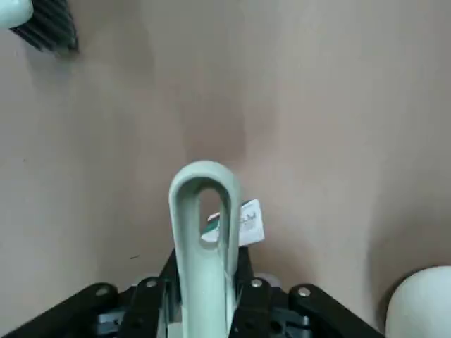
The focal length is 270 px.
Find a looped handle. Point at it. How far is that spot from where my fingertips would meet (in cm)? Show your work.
Where the fingertips would meet: at (212, 261), depth ≈ 15.6 cm
Looped handle: at (207, 267), depth ≈ 15.2 cm
Forward = object depth - fingertip depth = 15.2 - 15.6 = -0.4 cm
Right of the fingertips ≈ -0.2 cm
Down from the fingertips ≈ 0.2 cm
Straight-line distance = √(forward² + right² + down²) = √((-0.4)² + (-0.2)² + 0.2²) = 0.5 cm
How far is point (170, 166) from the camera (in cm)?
25.7
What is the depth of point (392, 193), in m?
0.242
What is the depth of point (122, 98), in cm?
24.8
